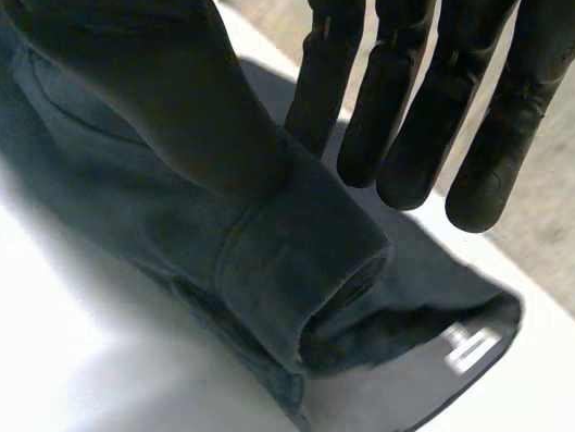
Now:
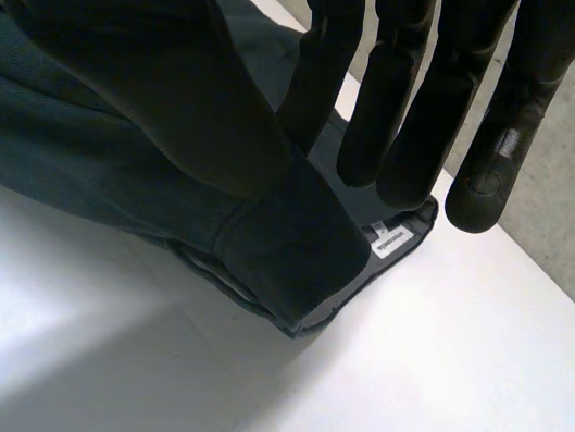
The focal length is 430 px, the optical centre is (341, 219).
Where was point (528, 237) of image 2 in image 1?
out of view
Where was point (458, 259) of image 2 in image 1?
[542, 367]
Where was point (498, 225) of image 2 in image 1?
[573, 322]
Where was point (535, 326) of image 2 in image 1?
out of view
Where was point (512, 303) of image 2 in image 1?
out of view
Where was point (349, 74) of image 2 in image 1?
hidden
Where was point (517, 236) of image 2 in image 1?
out of view
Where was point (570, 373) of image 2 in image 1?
out of view
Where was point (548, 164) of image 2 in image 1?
out of view
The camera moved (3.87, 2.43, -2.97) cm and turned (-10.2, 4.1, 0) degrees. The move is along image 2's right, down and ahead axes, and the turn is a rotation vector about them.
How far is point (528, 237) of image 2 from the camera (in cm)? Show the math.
In image 1: out of view, so can't triangulate
Depth by eye: about 65.8 cm
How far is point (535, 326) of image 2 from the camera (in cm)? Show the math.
In image 1: out of view, so can't triangulate
Depth by eye: about 52.2 cm
